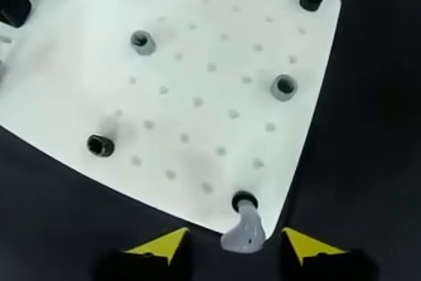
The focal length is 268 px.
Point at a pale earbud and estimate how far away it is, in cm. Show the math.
Pixel: (244, 233)
Edge pixels: (236, 224), (265, 240)
Size in the image = √((265 - 236)² + (240 - 224)²) = 33 px
Actual size ≈ 1.3 cm
Distance from the camera = focal length · actual size / size in the image = 268 · 1.3 / 33 = 10.6 cm
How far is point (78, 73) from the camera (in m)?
0.14
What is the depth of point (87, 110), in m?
0.13
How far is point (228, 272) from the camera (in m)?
0.14
